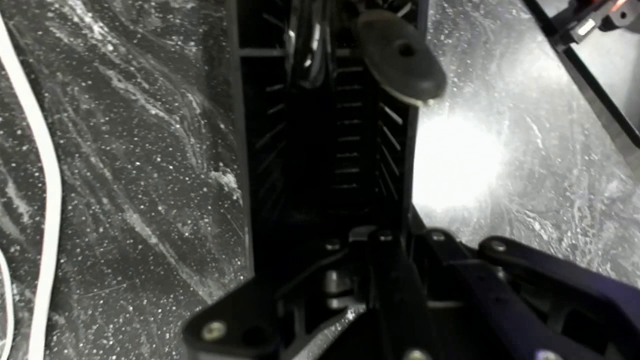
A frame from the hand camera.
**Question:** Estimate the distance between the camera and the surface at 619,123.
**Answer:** It's 13.2 inches away.

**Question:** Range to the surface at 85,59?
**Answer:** It's about 10.8 inches away.

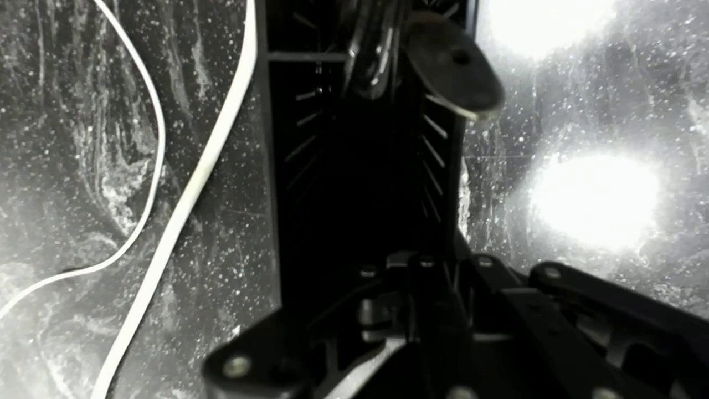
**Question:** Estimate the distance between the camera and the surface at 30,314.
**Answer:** It's 12.2 inches away.

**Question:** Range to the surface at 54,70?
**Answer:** It's about 10.3 inches away.

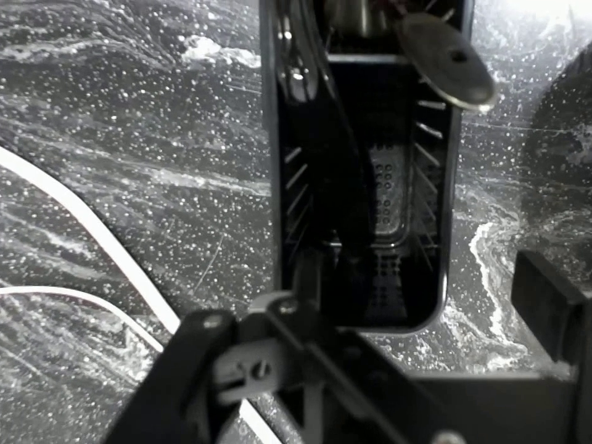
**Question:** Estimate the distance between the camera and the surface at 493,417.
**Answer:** It's 3.2 inches away.

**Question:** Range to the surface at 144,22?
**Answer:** It's about 10.3 inches away.

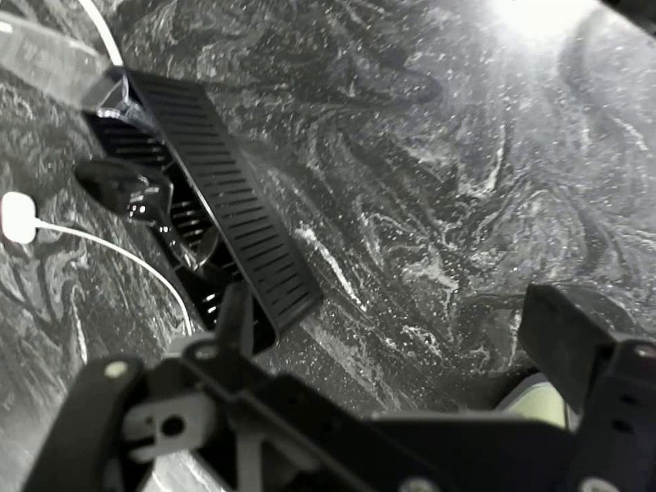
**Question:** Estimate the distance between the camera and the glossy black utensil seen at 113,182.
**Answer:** It's 13.7 inches away.

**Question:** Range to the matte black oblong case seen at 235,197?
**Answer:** It's about 17.4 inches away.

